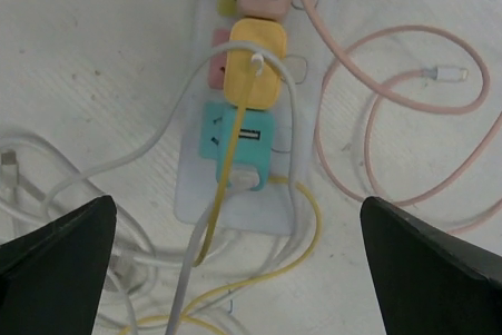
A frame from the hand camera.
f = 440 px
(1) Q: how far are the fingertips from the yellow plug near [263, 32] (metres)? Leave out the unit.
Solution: 0.096
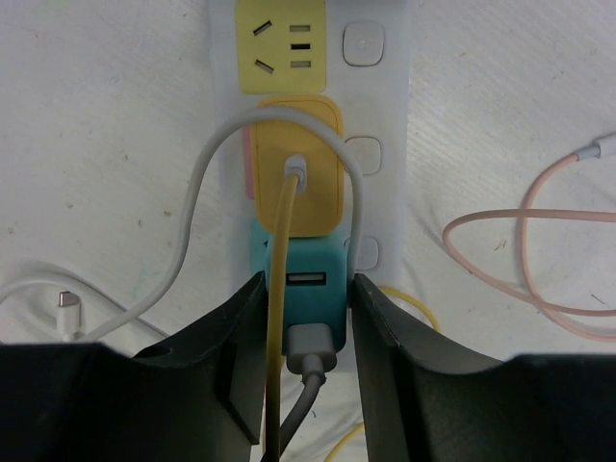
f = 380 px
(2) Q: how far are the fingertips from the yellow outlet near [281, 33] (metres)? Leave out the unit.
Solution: 0.095
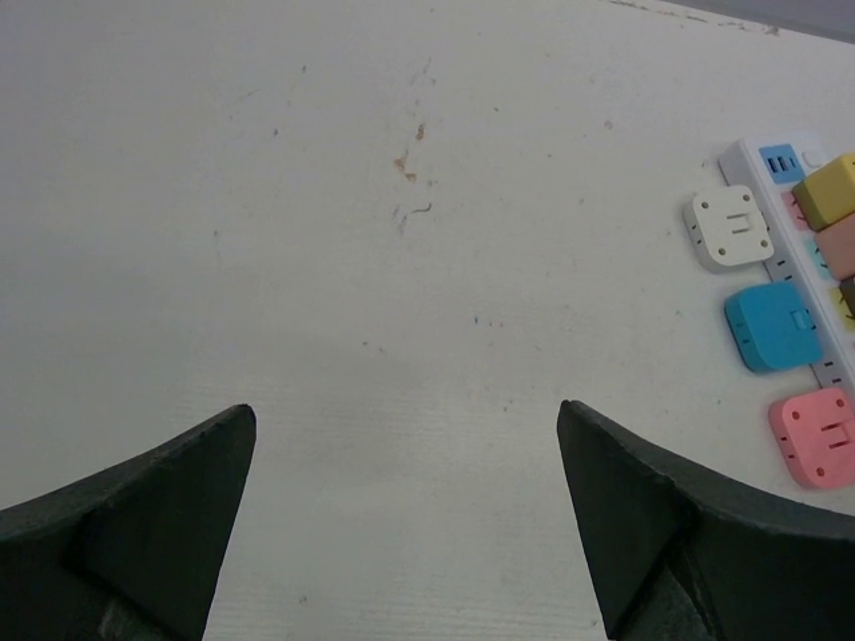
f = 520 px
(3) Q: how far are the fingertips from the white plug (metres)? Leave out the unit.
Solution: 0.361
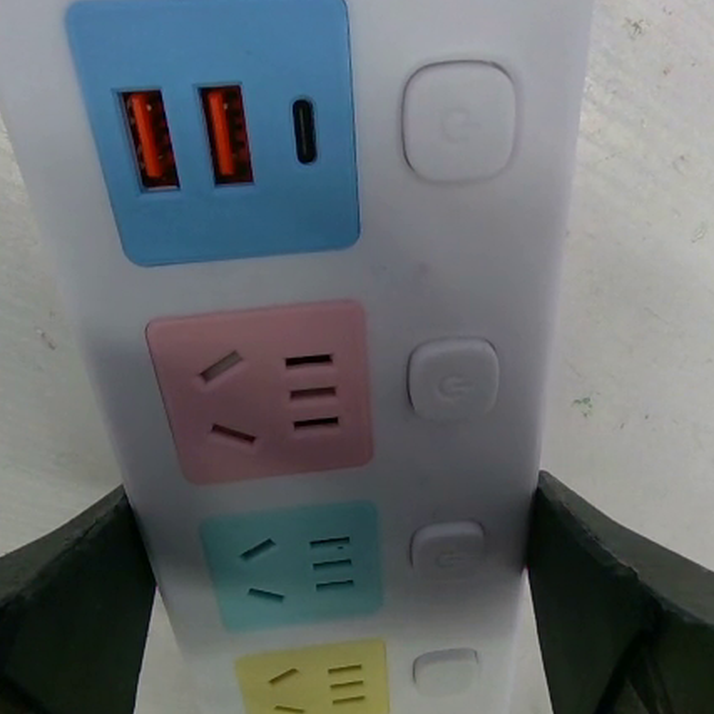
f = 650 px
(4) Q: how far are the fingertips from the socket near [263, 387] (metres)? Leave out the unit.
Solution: 0.050
